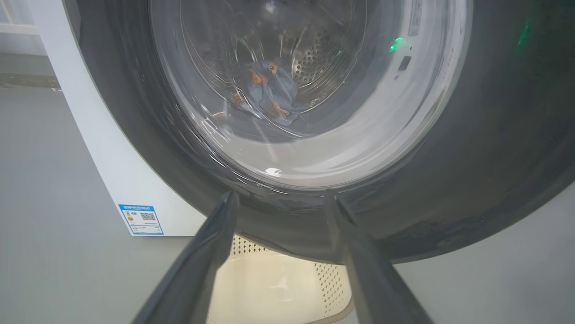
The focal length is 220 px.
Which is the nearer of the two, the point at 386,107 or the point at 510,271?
the point at 386,107

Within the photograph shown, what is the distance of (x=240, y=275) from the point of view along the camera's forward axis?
0.49m

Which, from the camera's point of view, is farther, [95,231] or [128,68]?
[95,231]

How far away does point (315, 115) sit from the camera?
39.3 centimetres

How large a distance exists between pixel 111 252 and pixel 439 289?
0.76 metres

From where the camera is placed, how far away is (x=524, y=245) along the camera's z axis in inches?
25.48

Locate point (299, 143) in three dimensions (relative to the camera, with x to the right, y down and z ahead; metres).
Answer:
(0.021, -0.023, 0.403)

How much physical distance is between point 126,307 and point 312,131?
1.586 ft

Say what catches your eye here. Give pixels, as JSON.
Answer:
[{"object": "door", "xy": [471, 180]}]

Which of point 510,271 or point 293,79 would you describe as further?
point 510,271

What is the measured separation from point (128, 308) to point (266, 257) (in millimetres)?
286

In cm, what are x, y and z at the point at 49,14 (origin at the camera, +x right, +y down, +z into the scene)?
(-26.5, -15.7, 22.3)

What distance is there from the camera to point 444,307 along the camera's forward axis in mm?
479

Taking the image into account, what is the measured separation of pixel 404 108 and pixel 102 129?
47.4 centimetres

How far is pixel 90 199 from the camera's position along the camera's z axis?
22.05 inches

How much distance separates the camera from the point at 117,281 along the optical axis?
43.1cm

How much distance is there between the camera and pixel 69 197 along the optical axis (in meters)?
0.55

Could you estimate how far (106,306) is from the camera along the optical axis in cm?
39.5
